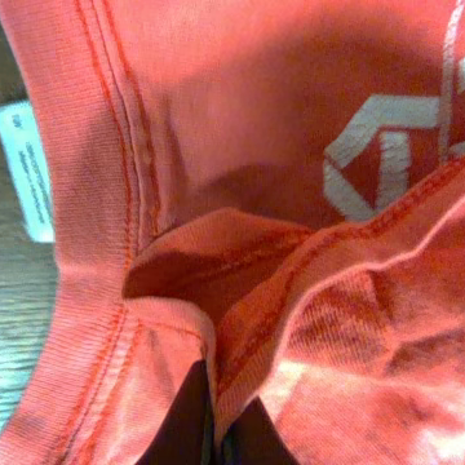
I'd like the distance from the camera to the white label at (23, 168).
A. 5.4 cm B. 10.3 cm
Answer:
B. 10.3 cm
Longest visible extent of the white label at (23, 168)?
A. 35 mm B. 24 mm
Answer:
A. 35 mm
